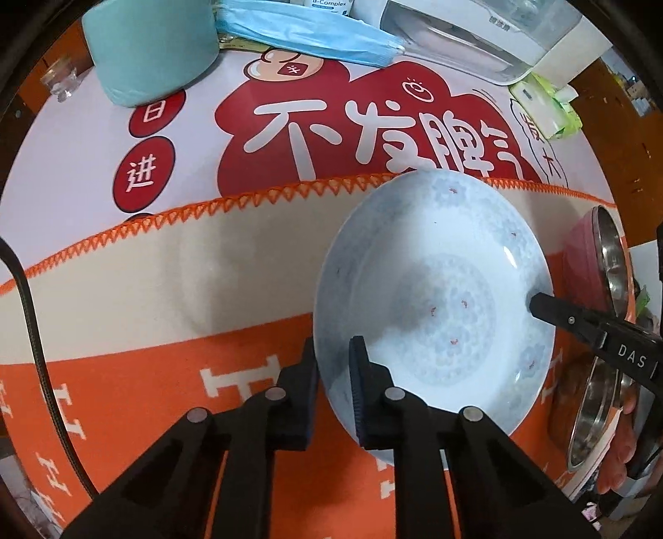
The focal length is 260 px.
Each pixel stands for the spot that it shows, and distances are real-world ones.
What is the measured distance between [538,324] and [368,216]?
15.3 centimetres

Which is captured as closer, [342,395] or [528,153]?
[342,395]

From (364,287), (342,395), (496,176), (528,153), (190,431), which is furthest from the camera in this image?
(528,153)

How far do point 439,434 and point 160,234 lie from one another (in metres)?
0.17

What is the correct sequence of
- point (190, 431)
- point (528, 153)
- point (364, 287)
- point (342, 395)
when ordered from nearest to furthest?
point (190, 431), point (342, 395), point (364, 287), point (528, 153)

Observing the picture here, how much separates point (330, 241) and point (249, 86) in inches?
6.05

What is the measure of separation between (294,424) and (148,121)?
9.17 inches

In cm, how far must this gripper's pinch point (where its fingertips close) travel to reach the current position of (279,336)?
2.8

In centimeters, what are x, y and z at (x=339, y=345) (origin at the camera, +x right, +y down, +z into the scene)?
(0.4, 3.1, 11.9)

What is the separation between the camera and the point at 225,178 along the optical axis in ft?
0.47

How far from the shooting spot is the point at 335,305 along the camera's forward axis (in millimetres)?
122

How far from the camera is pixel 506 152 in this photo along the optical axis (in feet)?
0.65

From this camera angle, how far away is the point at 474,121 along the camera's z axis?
7.67 inches

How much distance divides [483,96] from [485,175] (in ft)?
0.49

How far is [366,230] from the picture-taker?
0.424ft

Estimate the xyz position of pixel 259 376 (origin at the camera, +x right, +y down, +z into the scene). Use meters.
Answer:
(-0.038, 0.052, 0.128)

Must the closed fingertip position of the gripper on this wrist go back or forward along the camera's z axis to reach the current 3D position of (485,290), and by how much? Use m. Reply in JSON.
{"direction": "forward", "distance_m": 0.022}

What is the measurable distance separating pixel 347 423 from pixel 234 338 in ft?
0.24

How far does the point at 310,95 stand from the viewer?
0.537 ft

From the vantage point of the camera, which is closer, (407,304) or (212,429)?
(212,429)

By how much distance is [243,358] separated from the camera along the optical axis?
12.8 centimetres

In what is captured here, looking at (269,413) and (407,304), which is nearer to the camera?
(269,413)

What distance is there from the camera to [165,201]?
0.436 ft

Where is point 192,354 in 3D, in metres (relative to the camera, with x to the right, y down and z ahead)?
(-0.077, 0.041, 0.123)

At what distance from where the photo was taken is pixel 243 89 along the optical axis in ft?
0.51

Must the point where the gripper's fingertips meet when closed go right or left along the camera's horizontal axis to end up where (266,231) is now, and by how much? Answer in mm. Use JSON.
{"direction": "left", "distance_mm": 36}

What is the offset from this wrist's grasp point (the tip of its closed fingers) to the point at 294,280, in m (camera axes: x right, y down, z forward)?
(-0.019, -0.035, 0.009)
